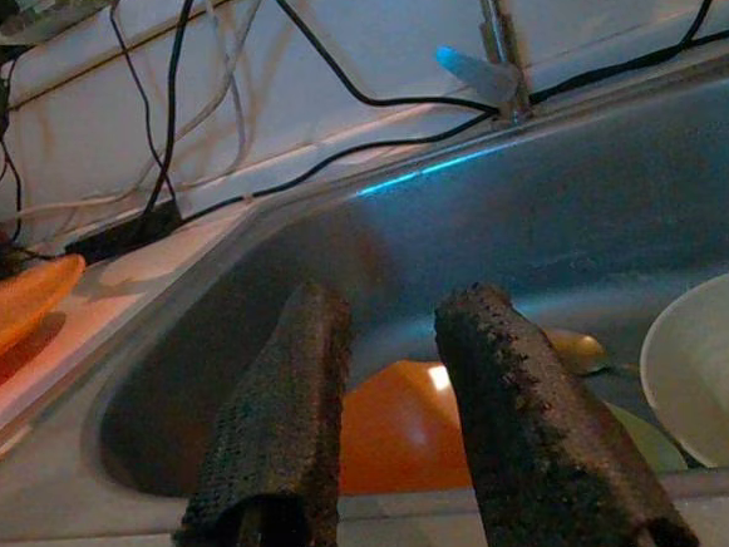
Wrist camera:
Looking through the camera, point (x=318, y=395) is about 67 mm away.
Judging by eye, point (x=488, y=60) is 437 mm from the camera.
Measured from the camera, point (x=398, y=346) is 461 mm away.
